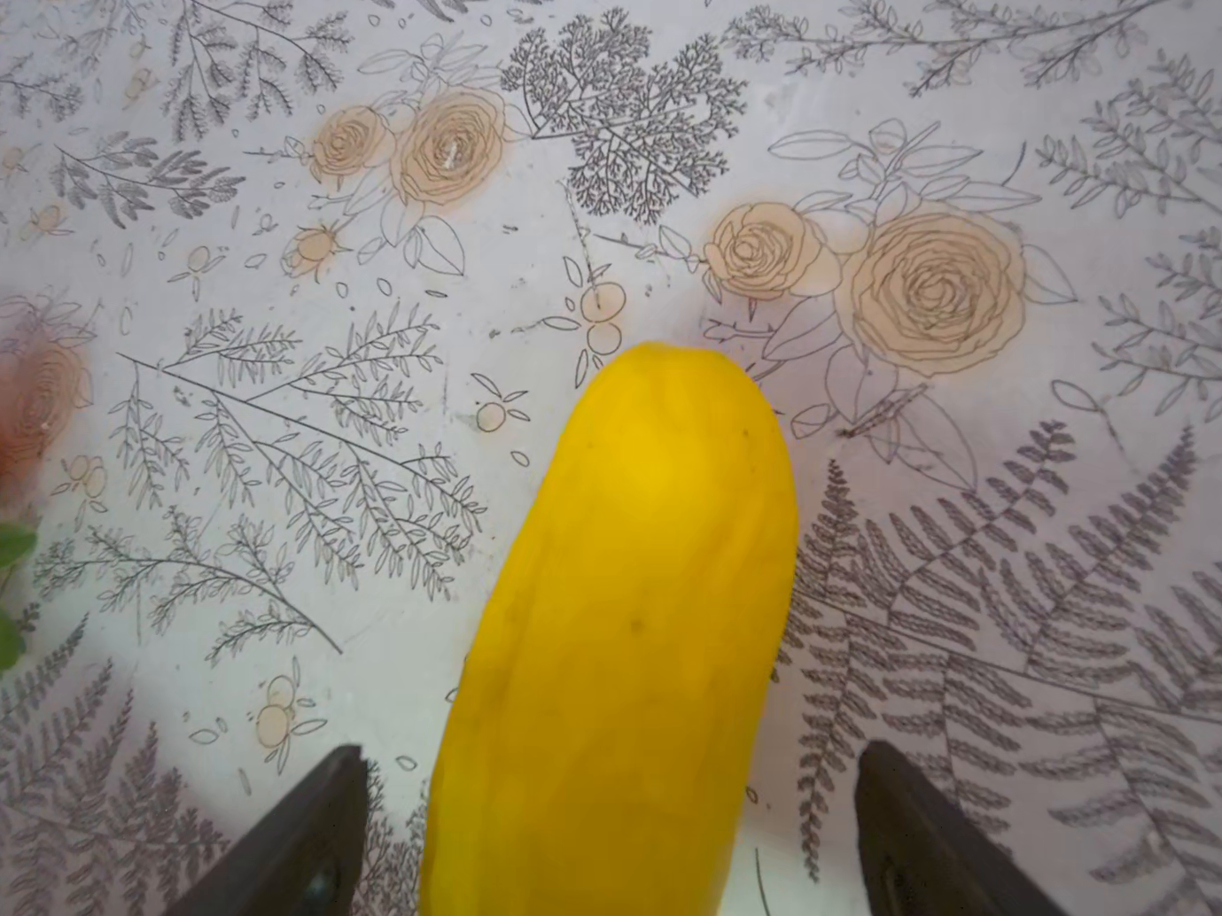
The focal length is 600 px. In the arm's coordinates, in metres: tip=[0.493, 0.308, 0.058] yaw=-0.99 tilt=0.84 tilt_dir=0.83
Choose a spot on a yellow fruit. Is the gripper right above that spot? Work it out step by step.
Yellow fruit: pixel (595, 752)
Going straight down, the gripper lands at: (605, 778)
Offset right in the picture ~ 0.002 m
Offset up in the picture ~ 0.006 m
Picture right, in the arm's axes = (cos(yaw), sin(yaw)) = (cos(-0.99), sin(-0.99)) = (0.549, -0.836)
Picture up, in the arm's axes = (-sin(yaw), cos(yaw)) = (0.836, 0.549)
Move = offset right * picture right + offset up * picture up = 0.002 * (0.549, -0.836) + 0.006 * (0.836, 0.549) = (0.006, 0.002) m
Target = tip + move = (0.493, 0.308) + (0.006, 0.002) = (0.499, 0.310) m
Length of the move = sqrt(0.006**2 + 0.002**2) = 0.006 m
Lined up (within 0.02 m)? 0.006 < 0.02, so yes
